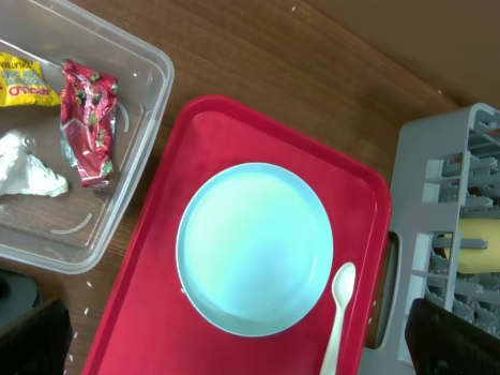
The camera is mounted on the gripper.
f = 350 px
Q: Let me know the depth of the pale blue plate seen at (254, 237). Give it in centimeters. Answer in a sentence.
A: In camera coordinates, the pale blue plate seen at (254, 237) has a depth of 39.4 centimeters.
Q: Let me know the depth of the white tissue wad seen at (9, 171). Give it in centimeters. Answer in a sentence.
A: In camera coordinates, the white tissue wad seen at (9, 171) has a depth of 30.0 centimeters.
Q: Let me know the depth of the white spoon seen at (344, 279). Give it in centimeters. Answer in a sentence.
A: In camera coordinates, the white spoon seen at (344, 279) has a depth of 42.4 centimeters.
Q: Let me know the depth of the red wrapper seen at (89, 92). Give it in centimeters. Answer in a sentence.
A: In camera coordinates, the red wrapper seen at (89, 92) has a depth of 32.9 centimeters.
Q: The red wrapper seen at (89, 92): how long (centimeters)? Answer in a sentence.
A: The true length of the red wrapper seen at (89, 92), not its pixel size, is 11.0 centimeters.
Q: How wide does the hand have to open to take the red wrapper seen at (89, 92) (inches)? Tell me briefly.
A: The red wrapper seen at (89, 92) is roughly 1.8 inches across.
